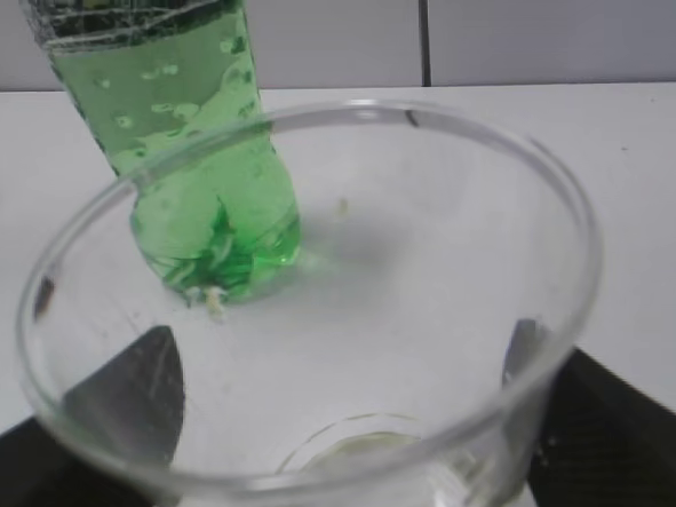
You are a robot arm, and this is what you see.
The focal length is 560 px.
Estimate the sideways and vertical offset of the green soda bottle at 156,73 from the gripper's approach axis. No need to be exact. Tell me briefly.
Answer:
It's 5 centimetres to the left and 5 centimetres up.
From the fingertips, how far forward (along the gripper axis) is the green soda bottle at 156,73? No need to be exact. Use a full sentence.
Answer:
Ignoring sideways offset, the green soda bottle at 156,73 is ahead of the fingertips along the gripper's pointing direction by 6 centimetres.
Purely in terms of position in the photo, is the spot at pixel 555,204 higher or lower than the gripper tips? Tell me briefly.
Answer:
In the photo, the spot at pixel 555,204 appears higher than the gripper tips.
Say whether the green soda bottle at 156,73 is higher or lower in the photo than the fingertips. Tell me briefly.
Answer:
The green soda bottle at 156,73 is higher in the photo.
